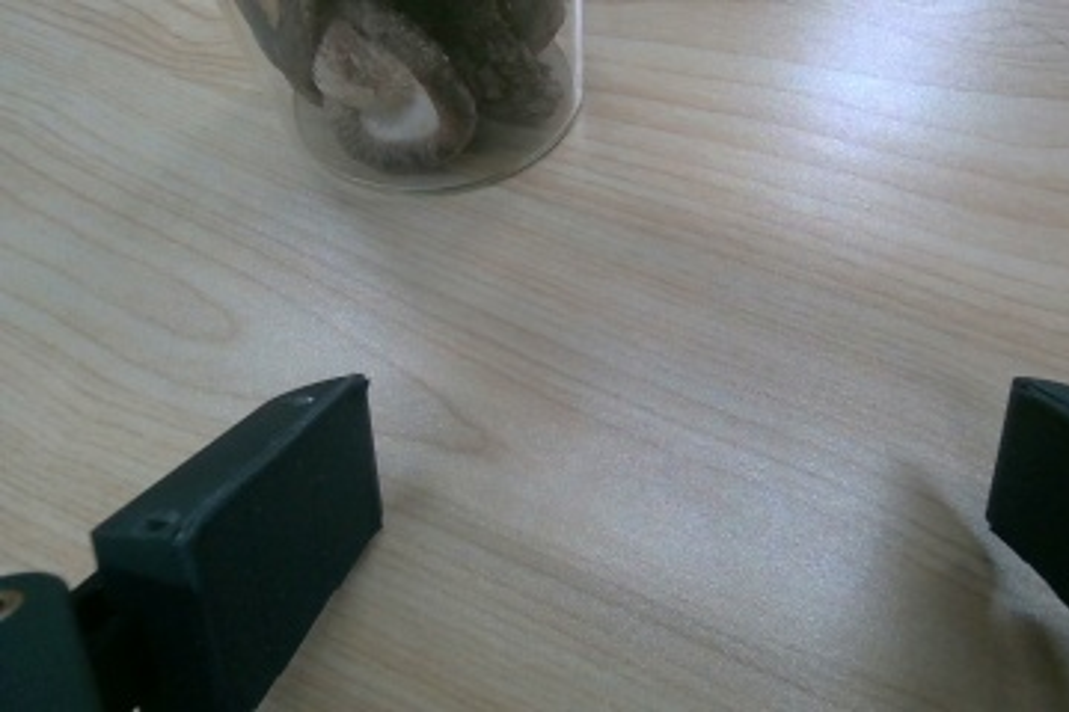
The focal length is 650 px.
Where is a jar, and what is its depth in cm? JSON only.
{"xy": [426, 87], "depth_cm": 11.0}
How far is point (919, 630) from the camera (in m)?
0.092
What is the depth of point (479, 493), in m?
0.099
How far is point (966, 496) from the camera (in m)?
0.102
